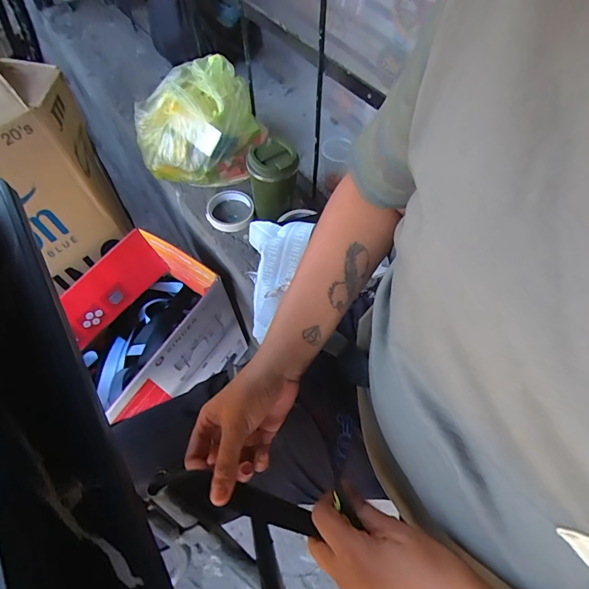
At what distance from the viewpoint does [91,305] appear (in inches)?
29.91

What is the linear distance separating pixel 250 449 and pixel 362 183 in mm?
261

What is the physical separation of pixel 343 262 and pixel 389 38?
1.931 feet

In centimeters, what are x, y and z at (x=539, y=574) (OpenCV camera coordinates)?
(14.8, 16.9, 23.6)

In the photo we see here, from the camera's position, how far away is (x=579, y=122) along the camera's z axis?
14.8 cm

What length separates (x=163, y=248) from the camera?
77.6cm

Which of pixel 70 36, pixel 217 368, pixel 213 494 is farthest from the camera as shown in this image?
pixel 70 36

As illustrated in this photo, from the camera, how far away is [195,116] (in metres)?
0.69

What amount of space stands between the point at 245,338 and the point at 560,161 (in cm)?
83.8

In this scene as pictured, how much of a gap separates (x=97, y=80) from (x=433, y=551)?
44.99 inches

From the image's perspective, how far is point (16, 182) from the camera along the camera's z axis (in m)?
0.64

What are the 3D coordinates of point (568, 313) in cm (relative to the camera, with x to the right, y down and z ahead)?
(11.0, 0.8, 15.7)

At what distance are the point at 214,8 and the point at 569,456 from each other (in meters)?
0.90

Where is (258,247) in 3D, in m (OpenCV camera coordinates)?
(-0.060, -0.078, 0.658)

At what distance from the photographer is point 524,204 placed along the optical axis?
0.534 ft

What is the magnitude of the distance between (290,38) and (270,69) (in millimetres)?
446

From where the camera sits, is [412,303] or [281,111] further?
[281,111]

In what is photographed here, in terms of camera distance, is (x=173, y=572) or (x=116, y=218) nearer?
(x=173, y=572)

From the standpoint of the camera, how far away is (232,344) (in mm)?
918

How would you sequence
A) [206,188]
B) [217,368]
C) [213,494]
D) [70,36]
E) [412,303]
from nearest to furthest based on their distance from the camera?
[412,303], [213,494], [206,188], [217,368], [70,36]

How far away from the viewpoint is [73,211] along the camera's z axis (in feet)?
2.37

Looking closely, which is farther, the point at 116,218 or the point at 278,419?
the point at 116,218

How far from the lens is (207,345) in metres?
0.80
